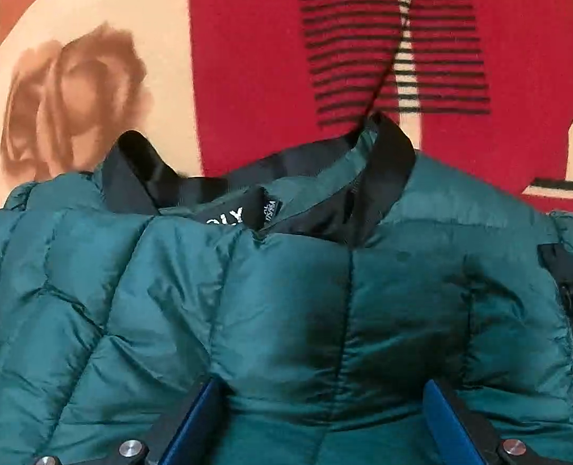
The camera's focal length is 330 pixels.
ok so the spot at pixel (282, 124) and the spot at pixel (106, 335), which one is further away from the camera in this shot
the spot at pixel (282, 124)

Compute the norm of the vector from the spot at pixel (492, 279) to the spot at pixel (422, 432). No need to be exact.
approx. 6cm

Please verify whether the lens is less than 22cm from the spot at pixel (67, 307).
yes

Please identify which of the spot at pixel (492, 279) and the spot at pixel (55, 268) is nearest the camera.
the spot at pixel (492, 279)

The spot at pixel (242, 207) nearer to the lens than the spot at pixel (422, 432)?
no

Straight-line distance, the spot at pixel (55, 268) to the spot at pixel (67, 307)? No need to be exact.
approx. 3cm

